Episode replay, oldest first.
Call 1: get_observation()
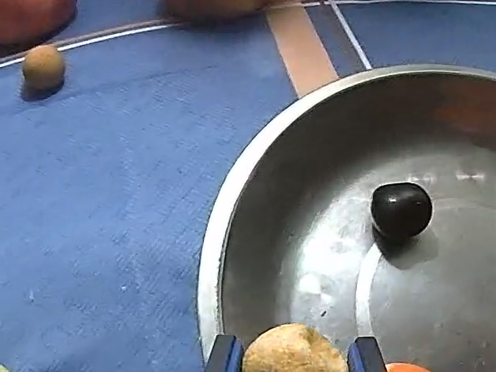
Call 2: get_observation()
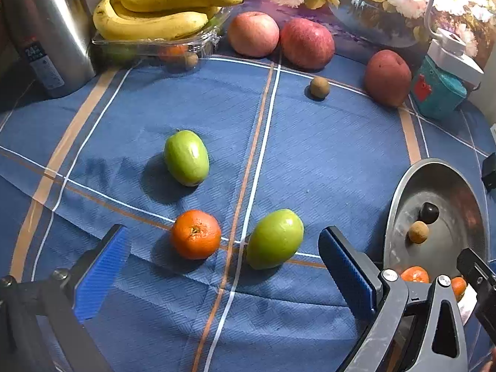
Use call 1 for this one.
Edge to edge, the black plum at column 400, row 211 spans 2.6 cm.
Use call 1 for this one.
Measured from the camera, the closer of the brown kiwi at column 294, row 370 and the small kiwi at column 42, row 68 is the brown kiwi.
